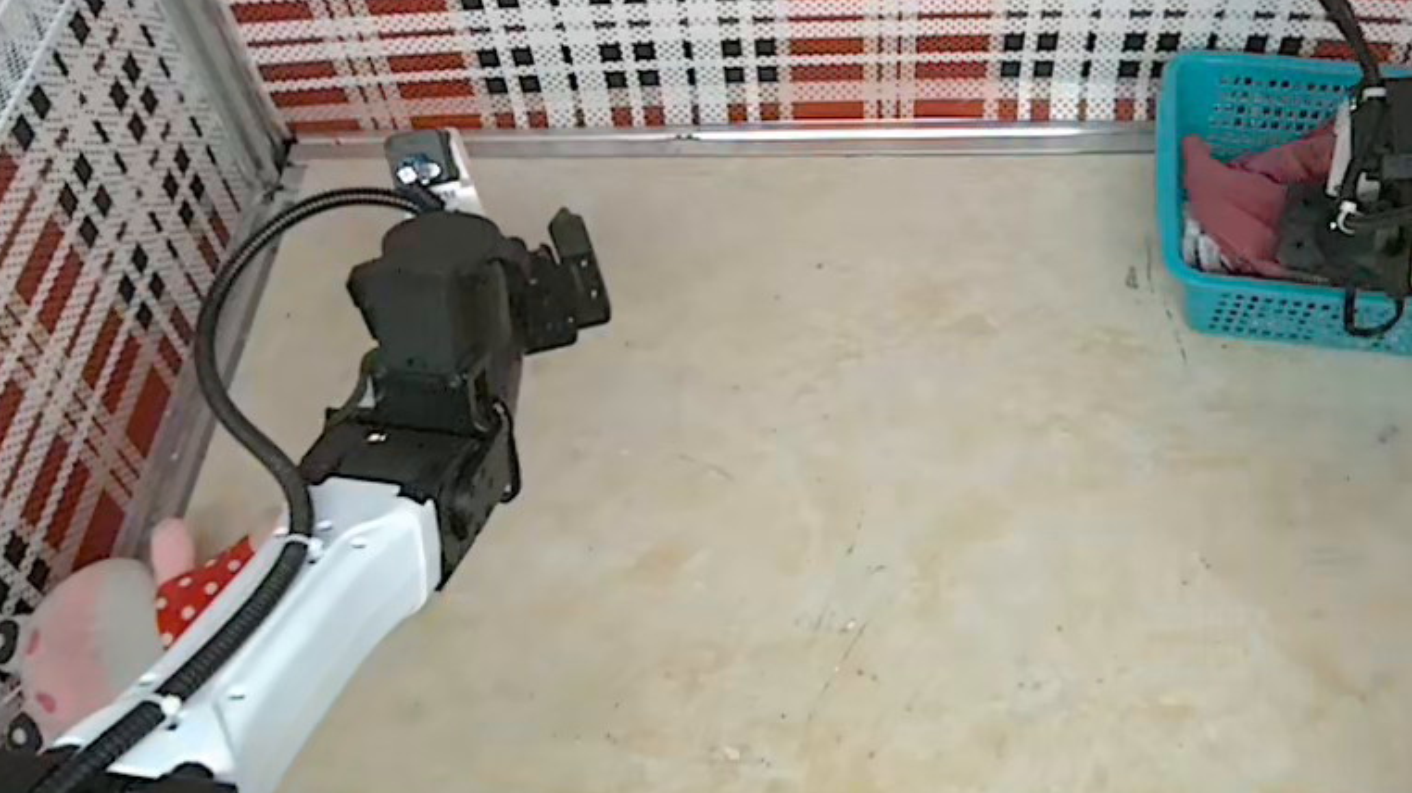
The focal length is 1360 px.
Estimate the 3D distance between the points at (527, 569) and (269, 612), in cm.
45.7
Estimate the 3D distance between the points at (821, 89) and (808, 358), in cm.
30.4
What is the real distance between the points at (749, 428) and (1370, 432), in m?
0.476
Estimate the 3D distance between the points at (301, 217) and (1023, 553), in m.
0.553
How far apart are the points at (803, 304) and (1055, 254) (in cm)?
22.3
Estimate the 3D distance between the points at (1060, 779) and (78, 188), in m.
0.811
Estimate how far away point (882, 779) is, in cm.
87.4
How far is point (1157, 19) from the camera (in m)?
1.207
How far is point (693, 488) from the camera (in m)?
1.022
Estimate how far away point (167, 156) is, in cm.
111.6
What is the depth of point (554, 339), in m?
0.796
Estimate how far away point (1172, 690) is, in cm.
90.9
